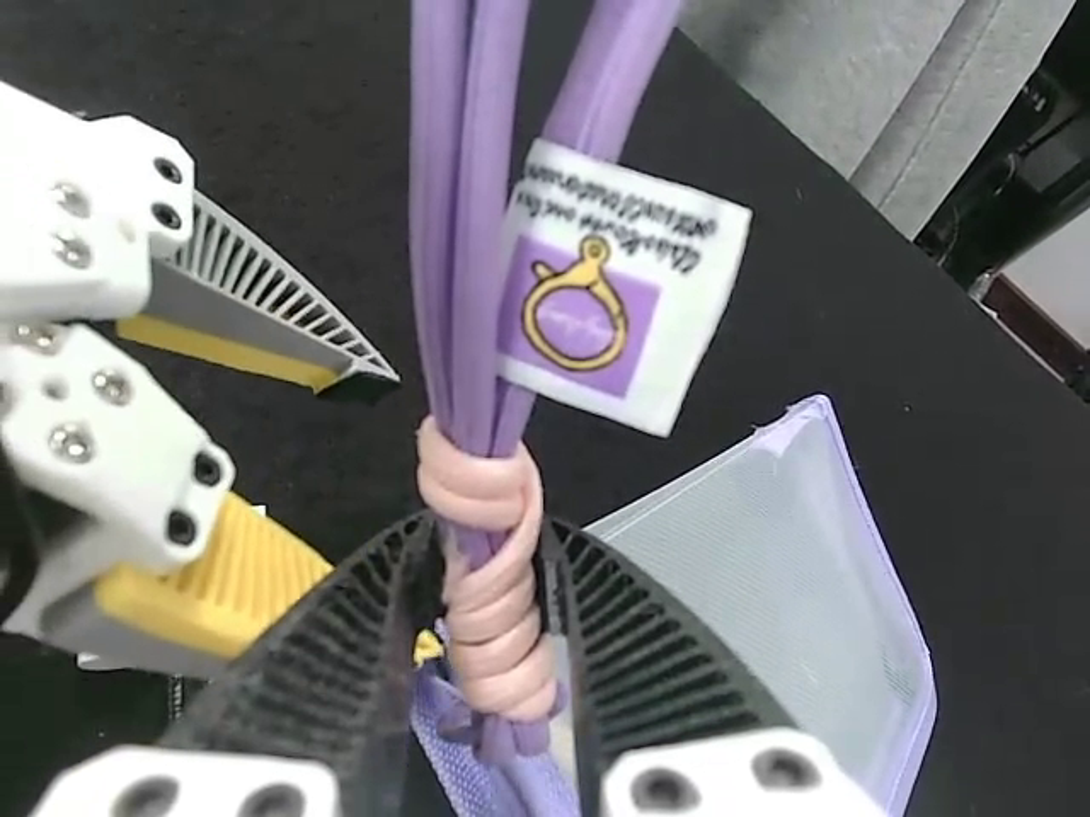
Check whether the width of the white tag is under 70 mm. True or false?
=> True.
Any idea how far the white tag at (613, 274) is from the pink coil at (496, 639) (mm)? A rough figure will do.
=> 60 mm.
